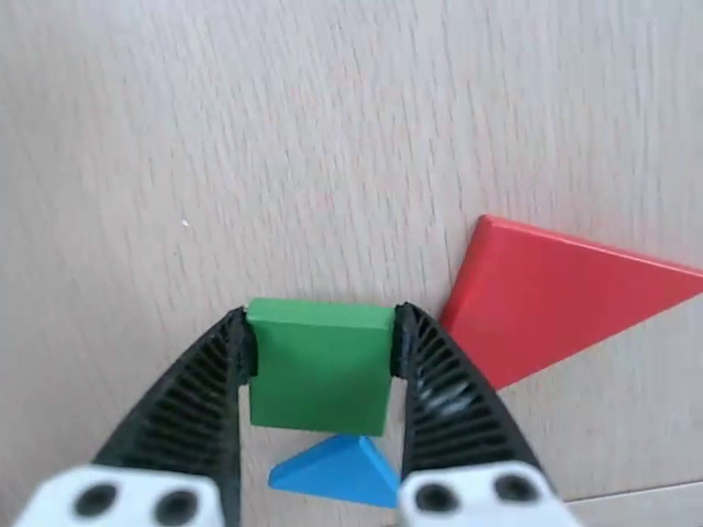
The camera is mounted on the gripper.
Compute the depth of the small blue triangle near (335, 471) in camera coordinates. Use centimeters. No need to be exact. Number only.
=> 16
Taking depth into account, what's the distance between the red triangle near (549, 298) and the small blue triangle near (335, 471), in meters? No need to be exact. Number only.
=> 0.08
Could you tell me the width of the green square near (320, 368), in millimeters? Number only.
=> 34
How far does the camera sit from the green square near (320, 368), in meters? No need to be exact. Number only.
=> 0.13
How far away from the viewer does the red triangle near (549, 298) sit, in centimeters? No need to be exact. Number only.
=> 14
